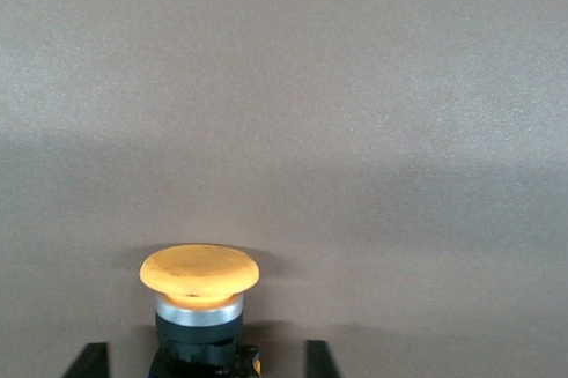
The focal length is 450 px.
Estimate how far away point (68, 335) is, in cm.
17.0
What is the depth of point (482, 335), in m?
0.166
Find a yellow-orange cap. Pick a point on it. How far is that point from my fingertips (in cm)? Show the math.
Where the fingertips would meet: at (208, 360), depth ≈ 16.4 cm
Yellow-orange cap: at (198, 275), depth ≈ 14.4 cm
Forward = object depth − fingertip depth = 14.4 − 16.4 = -2.0 cm
Right of the fingertips ≈ -0.2 cm
Down from the fingertips ≈ -3.5 cm
Total distance = √(forward² + right² + down²) = √((-2.0)² + (-0.2)² + (-3.5)²) = 4.0 cm
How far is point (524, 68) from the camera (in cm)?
15.6
